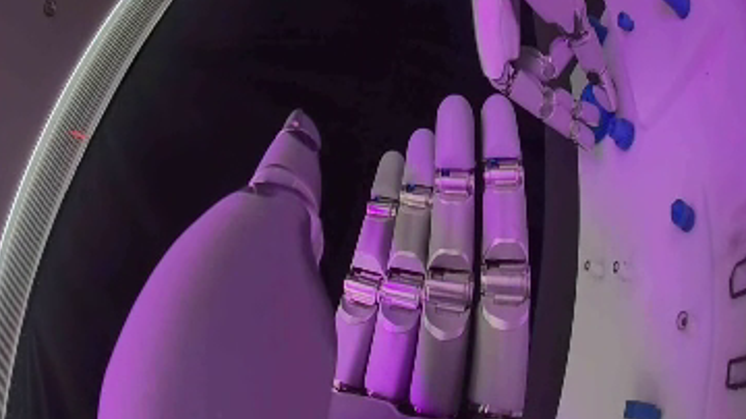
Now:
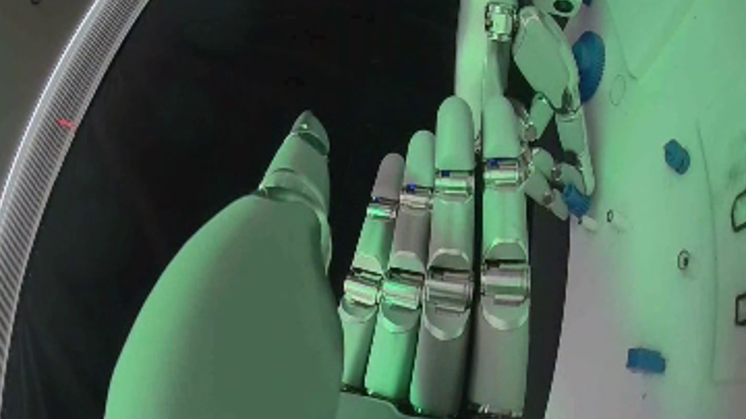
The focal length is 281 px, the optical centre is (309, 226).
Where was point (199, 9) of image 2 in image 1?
[212, 27]
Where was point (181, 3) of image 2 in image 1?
[194, 19]
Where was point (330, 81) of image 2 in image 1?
[341, 106]
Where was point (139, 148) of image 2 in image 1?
[151, 163]
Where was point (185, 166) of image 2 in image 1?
[196, 185]
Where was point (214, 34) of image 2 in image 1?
[226, 53]
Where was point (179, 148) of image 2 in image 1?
[190, 166]
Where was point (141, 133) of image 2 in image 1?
[153, 149]
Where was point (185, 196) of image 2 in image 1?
[195, 214]
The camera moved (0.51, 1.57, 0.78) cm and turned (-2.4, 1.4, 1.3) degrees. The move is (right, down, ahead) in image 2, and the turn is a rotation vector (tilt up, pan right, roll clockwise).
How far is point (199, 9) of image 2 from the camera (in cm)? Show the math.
In image 1: (212, 27)
Lens distortion: too large to triangulate
Depth by eye ≈ 95.1 cm
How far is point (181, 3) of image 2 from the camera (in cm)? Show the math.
In image 1: (194, 19)
Lens distortion: too large to triangulate
Depth by eye ≈ 101.4 cm
